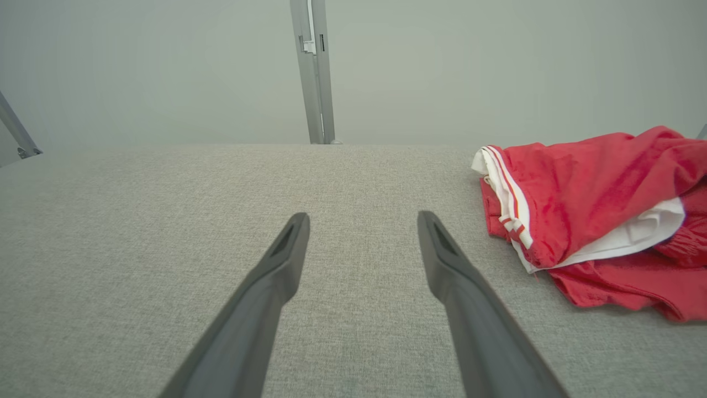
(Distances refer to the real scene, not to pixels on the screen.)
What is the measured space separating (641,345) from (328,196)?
0.27 metres

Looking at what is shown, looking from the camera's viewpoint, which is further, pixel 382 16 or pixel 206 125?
pixel 206 125

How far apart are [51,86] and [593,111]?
1353 mm

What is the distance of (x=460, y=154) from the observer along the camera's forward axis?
0.38 m

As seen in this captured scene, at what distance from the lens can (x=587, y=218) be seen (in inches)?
7.54

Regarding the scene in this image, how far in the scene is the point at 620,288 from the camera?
0.18 meters

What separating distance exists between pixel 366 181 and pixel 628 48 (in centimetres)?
62.7

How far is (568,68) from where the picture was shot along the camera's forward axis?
0.54 m

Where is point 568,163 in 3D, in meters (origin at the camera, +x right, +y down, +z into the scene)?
(0.196, -0.033, 0.240)

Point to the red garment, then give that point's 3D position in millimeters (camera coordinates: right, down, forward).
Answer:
(590, 210), at (173, 7, 192)

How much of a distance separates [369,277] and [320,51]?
0.54 meters

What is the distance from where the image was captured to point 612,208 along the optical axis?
19.3 cm

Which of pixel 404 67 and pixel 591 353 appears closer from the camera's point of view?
pixel 591 353

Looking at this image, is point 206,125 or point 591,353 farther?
point 206,125

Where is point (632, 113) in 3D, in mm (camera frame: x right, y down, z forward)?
(618, -191, 567)

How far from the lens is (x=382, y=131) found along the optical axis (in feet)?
2.24

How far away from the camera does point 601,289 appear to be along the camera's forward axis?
0.19 metres

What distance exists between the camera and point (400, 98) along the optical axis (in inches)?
24.85
